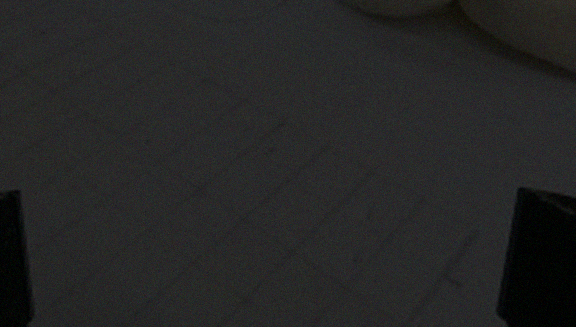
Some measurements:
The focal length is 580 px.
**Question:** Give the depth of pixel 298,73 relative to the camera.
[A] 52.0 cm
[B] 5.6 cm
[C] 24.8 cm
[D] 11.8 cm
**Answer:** [C] 24.8 cm

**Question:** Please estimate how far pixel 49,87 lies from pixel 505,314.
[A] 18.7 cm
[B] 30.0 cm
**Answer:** [A] 18.7 cm

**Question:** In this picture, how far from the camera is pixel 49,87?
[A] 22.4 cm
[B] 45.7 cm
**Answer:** [A] 22.4 cm

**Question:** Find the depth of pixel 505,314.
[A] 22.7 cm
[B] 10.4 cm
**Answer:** [B] 10.4 cm

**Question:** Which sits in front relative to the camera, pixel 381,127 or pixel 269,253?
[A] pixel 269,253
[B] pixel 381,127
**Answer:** [A] pixel 269,253

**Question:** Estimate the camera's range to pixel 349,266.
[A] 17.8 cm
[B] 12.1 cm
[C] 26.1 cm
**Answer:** [A] 17.8 cm

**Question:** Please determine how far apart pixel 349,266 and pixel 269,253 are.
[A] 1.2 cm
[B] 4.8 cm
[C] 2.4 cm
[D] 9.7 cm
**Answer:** [C] 2.4 cm

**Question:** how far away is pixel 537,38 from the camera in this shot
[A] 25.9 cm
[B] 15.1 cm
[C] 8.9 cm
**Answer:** [A] 25.9 cm

